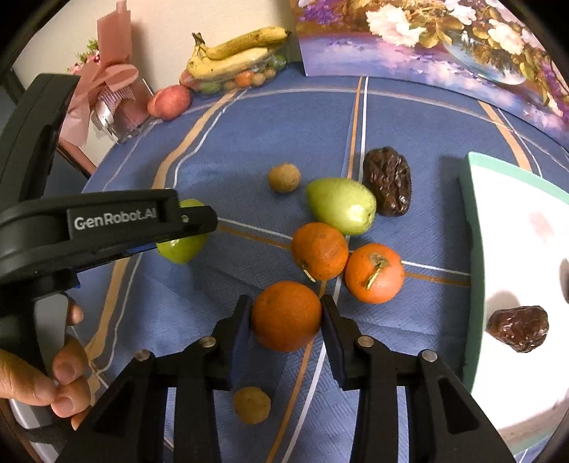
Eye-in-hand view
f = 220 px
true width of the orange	3 cm
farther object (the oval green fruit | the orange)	the oval green fruit
